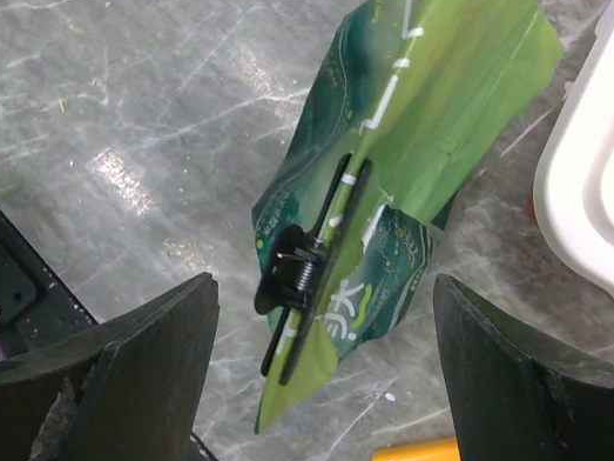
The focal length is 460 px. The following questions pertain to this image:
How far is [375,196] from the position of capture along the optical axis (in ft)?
0.666

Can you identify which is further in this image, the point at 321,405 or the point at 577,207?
the point at 321,405

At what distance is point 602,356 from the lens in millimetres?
359

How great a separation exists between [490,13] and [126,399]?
0.644ft

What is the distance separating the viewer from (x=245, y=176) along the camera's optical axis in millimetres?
373

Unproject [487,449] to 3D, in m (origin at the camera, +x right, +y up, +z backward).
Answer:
(0.036, -0.044, -0.090)

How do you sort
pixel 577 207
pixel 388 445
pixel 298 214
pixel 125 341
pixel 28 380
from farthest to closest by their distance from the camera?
pixel 388 445 > pixel 577 207 > pixel 298 214 > pixel 125 341 > pixel 28 380

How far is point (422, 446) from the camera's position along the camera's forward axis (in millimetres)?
342

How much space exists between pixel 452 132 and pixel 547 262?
0.199 meters

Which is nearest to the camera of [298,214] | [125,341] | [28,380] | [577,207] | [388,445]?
[28,380]

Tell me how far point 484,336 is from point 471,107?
0.533 ft

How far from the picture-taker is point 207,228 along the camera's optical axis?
0.373 meters

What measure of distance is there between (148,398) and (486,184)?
0.331 meters

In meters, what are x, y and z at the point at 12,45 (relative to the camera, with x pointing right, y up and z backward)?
(-0.236, 0.149, -0.383)

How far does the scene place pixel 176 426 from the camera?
114 millimetres

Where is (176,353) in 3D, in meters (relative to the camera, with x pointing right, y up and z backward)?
(-0.031, -0.029, -0.114)

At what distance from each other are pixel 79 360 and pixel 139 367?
1.5 centimetres

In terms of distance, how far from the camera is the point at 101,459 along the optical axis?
0.080m

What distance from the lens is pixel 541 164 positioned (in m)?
0.266

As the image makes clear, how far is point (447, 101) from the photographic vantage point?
0.212 meters

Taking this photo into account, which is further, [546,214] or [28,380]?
[546,214]

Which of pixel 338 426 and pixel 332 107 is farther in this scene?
pixel 338 426

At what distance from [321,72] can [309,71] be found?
0.354ft
